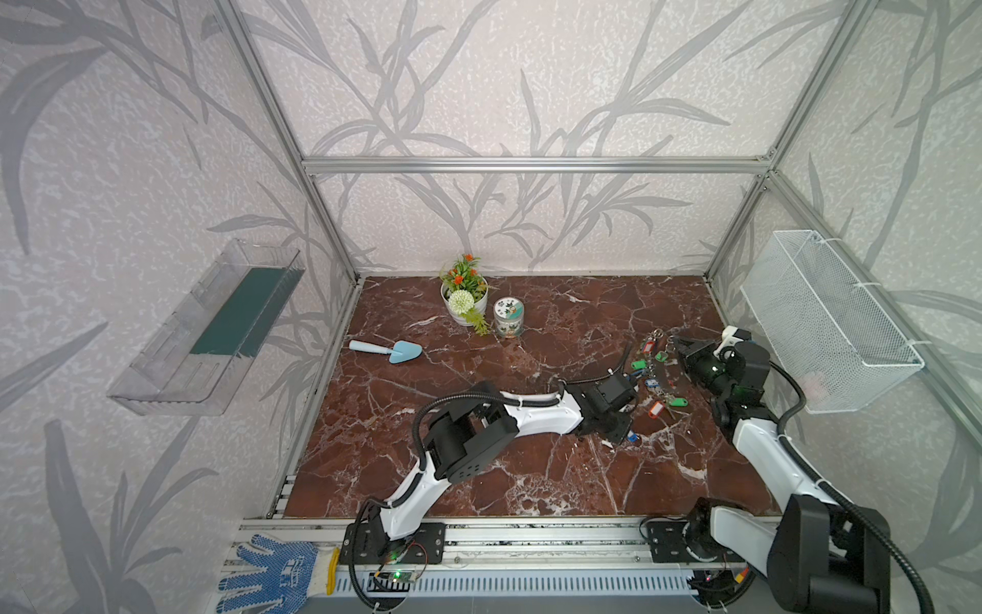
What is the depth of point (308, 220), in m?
1.044
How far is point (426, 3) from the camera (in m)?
0.738
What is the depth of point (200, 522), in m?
0.682
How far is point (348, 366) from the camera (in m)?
1.026
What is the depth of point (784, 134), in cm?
90.8
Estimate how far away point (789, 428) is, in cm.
94.2
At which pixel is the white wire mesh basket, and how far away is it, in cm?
(841, 346), 64.1 cm
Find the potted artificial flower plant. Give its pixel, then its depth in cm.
(465, 287), 100.6 cm
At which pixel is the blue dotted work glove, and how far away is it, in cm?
(291, 574), 70.5 cm
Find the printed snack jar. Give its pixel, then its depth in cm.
(508, 311), 103.4 cm
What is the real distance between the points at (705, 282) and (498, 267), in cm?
68.9
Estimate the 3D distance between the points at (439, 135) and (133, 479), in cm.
86.6
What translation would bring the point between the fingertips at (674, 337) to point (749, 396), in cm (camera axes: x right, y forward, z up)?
4.5, -20.2, -8.7
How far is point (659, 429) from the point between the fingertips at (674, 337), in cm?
23.2
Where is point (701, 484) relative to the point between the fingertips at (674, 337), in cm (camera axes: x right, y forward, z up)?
4.7, -3.0, -32.0
